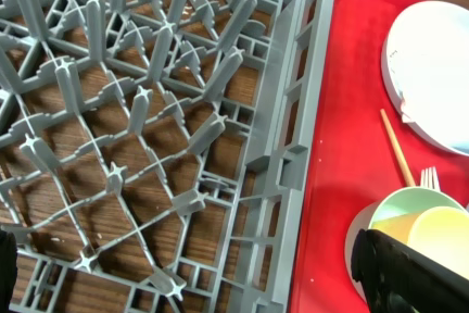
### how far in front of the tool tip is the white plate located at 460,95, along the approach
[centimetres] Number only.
30.0

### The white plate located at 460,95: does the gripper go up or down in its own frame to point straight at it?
down

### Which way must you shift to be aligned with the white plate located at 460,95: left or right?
right

